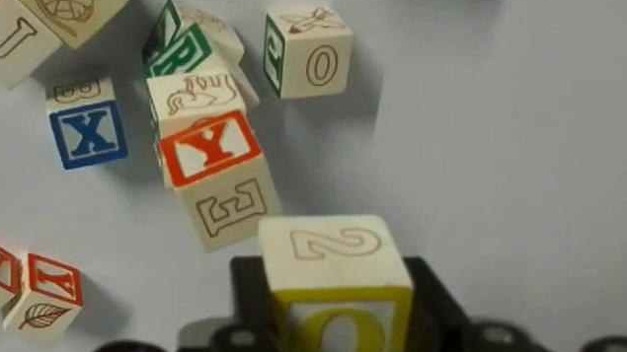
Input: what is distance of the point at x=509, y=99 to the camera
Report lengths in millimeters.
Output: 398 mm
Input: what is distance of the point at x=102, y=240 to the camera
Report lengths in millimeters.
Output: 366 mm
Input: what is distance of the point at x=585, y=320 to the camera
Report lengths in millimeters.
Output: 535 mm
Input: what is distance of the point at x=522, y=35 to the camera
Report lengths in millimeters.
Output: 377 mm
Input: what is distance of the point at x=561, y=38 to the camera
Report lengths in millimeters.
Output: 386 mm
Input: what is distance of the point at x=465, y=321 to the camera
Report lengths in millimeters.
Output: 138 mm
